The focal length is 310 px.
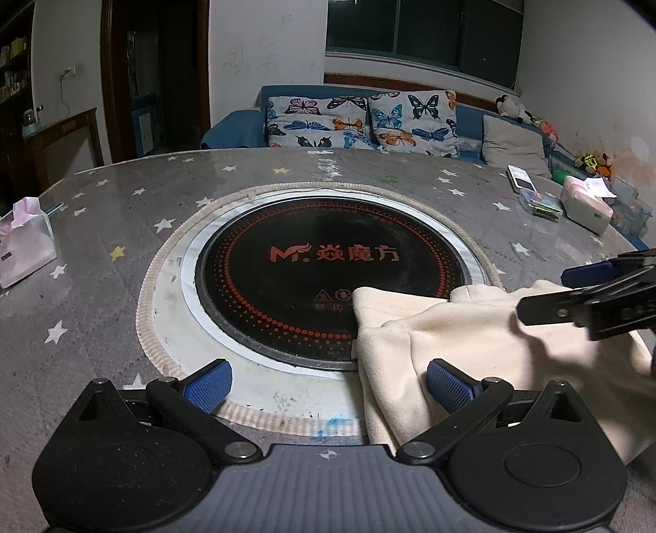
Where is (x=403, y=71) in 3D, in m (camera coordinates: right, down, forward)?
(0.607, -1.798, 1.998)

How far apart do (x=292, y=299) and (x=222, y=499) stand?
17.6cm

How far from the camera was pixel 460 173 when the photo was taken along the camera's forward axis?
0.472 metres

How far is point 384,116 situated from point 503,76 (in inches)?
74.58

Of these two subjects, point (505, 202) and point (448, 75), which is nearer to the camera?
point (505, 202)

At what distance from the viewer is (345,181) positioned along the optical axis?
38.6 cm

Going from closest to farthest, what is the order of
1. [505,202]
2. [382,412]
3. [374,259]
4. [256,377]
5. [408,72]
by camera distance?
1. [382,412]
2. [256,377]
3. [374,259]
4. [505,202]
5. [408,72]

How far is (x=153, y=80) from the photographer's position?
2630mm

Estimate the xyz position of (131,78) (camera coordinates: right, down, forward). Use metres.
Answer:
(-2.400, -2.543, 2.425)

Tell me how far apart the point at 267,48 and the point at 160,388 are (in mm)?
2158

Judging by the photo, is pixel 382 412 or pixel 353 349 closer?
pixel 382 412

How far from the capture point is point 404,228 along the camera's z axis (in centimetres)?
30.7

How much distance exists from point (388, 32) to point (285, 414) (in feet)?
9.884

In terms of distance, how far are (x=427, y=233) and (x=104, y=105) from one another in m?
2.515

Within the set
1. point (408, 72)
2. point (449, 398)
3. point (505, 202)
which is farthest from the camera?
point (408, 72)

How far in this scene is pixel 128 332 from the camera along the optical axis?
6.89 inches

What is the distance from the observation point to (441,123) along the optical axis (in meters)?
1.698

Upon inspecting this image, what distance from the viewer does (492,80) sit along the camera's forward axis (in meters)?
2.229

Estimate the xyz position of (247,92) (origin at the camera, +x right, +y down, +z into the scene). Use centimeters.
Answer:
(-54.9, -130.5, 167.6)

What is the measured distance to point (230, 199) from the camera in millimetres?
333

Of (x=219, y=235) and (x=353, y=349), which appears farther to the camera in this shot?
(x=219, y=235)

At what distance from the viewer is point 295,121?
1579 millimetres

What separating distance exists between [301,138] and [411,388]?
163.8 cm
